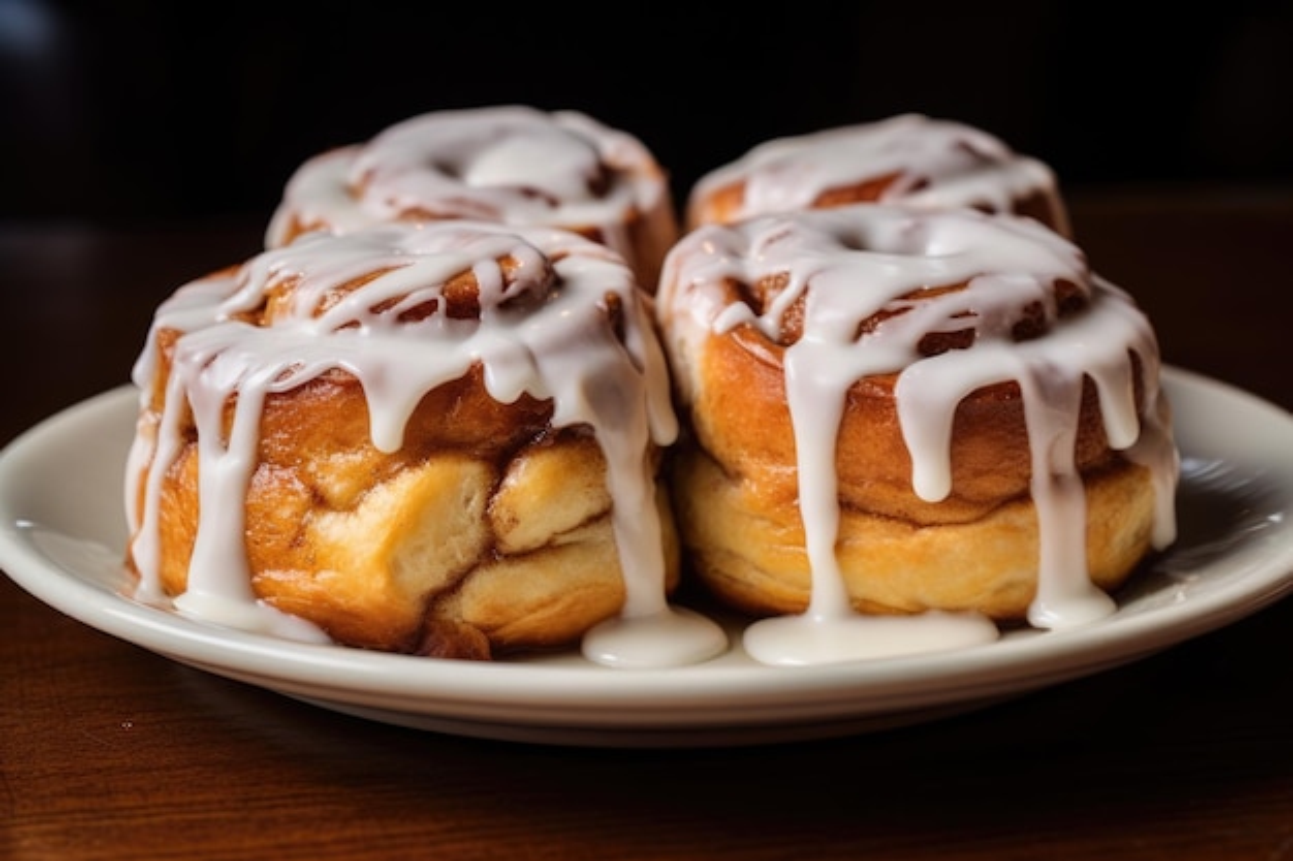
distance camera the cinnamon roll at (412, 444)
Answer in cm. Return JSON.
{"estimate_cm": 45.0}
distance from camera to the cinnamon roll cluster, in cm? Return JSON.
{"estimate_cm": 47.1}
How far off is the cinnamon roll cluster at (647, 397) from the cinnamon roll at (412, 444), in cm? Return JSON.
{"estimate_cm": 4.6}
What's the as-the-crow-flies distance from pixel (600, 306) to pixel (523, 376), in cm? Return JSON.
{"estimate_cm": 2.5}
